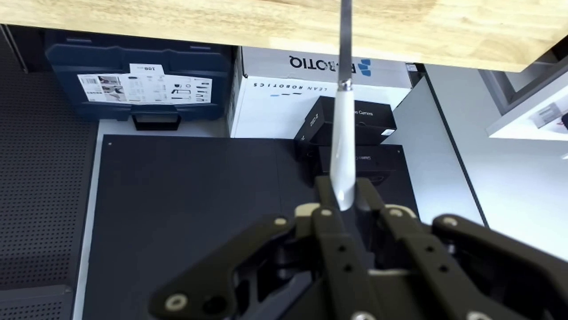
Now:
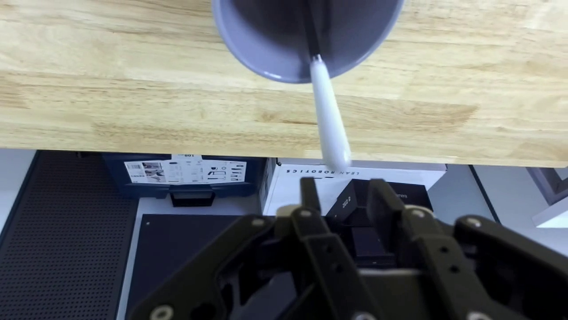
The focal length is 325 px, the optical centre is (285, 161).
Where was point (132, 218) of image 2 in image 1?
[92, 145]
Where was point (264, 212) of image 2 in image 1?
[232, 135]
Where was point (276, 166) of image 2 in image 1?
[242, 79]
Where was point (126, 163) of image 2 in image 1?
[80, 77]
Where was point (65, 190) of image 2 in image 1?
[14, 111]
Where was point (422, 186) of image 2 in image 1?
[388, 106]
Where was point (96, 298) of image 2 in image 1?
[60, 217]
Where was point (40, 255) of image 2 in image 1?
out of view
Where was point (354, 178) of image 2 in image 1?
[322, 95]
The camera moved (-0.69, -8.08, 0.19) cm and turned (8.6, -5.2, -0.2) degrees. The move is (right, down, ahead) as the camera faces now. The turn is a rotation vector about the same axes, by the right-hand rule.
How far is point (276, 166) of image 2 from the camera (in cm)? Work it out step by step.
Match in image 1: (242, 79)
Lens distortion: small
Without the rotation = (242, 79) rotated by (-8.6, 5.2, 0.2) degrees = (273, 130)
Disparity in y = 130 − 166 = -36 px
Pixels from centre = 130 − 161 = -31 px
Depth = (focal length × move down − pixels from centre × move ahead) / disparity = (325 × (-8.08) − (-31) × 0.19) / (-36) = (-2626 − (-5.89)) / (-36) = -2620.11 / (-36) = 72.8 cm
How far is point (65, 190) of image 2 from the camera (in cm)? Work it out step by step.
Match in image 1: (14, 111)
Lens distortion: small
Without the rotation = (14, 111) rotated by (-8.6, 5.2, 0.2) degrees = (63, 161)
Disparity in y = 161 − 190 = -29 px
Pixels from centre = 161 − 161 = 0 px
Depth = (focal length × move down − pixels from centre × move ahead) / disparity = (325 × (-8.08) − 0 × 0.19) / (-29) = (-2626 − 0) / (-29) = -2626 / (-29) = 90.6 cm
